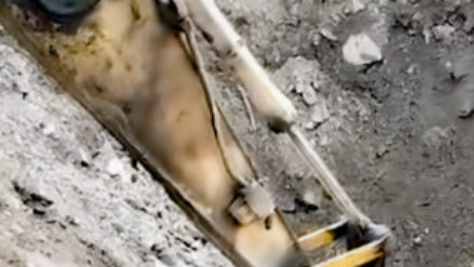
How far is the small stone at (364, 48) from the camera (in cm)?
1217.2
